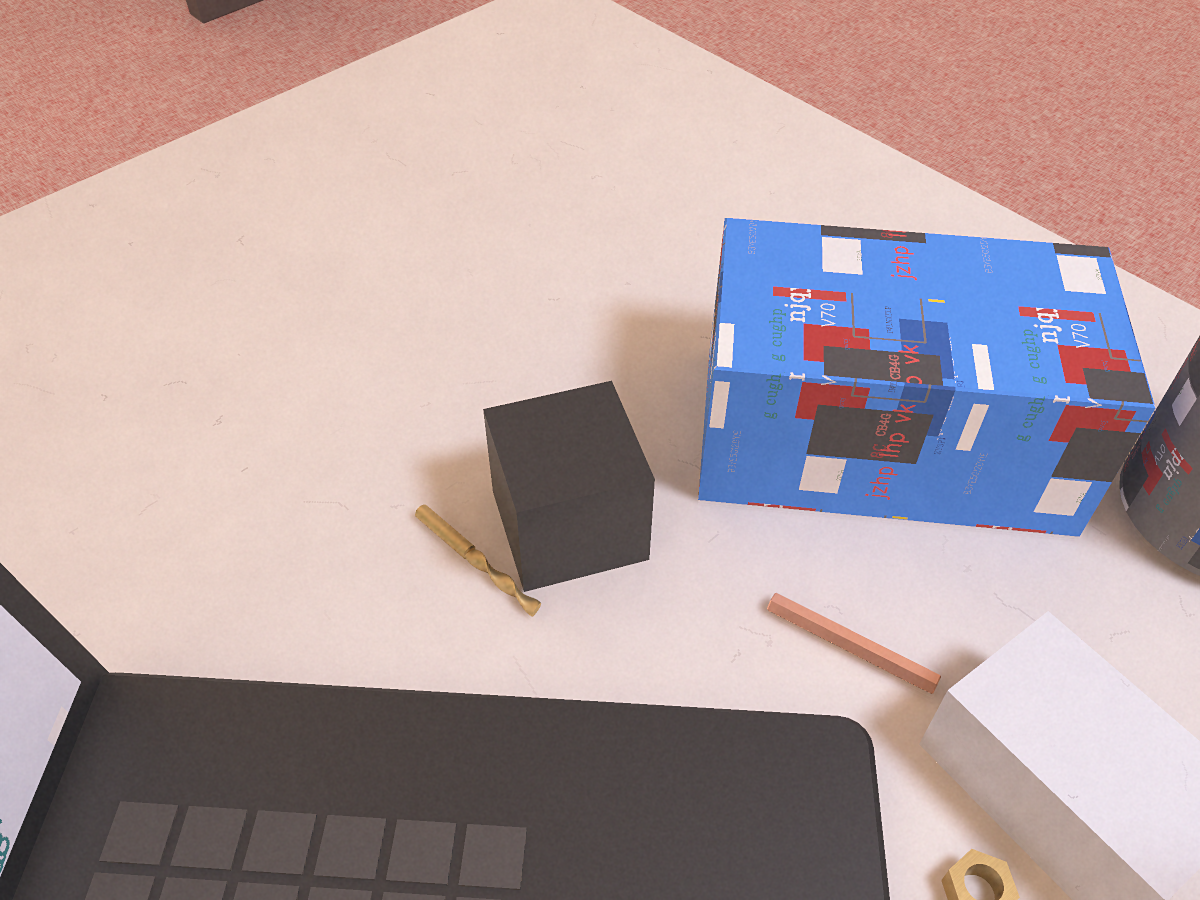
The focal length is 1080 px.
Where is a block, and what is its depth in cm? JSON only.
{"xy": [570, 484], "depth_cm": 32.5}
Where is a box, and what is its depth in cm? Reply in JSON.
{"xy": [919, 376], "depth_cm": 32.3}
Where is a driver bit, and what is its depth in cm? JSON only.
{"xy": [854, 643], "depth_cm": 33.3}
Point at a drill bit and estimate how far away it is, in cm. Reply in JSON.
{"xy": [474, 557], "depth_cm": 35.5}
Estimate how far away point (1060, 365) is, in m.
0.33
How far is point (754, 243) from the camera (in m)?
0.36
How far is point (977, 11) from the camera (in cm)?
183.9
